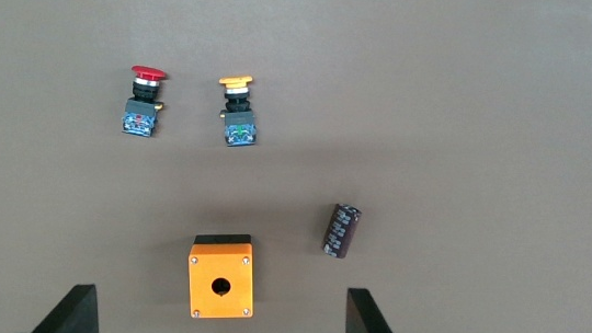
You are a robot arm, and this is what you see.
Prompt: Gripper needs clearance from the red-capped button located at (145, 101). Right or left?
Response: Right

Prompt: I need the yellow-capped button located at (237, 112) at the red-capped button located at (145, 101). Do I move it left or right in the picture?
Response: Left

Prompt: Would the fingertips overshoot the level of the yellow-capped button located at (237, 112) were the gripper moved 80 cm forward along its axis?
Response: Yes

